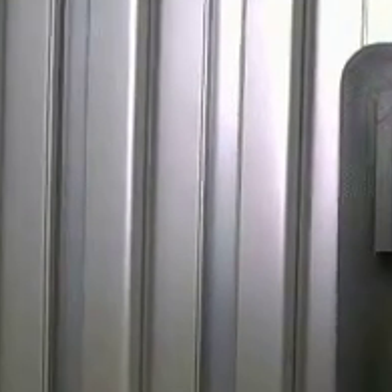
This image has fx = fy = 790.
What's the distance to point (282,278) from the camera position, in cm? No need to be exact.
Estimated at 20 cm.
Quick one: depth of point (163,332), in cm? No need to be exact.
21 cm.
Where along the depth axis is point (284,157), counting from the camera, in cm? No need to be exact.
It's 20 cm away.
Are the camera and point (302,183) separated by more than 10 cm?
Yes.
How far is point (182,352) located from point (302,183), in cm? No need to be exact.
I get 5 cm.
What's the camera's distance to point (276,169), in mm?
Approximately 202 mm.
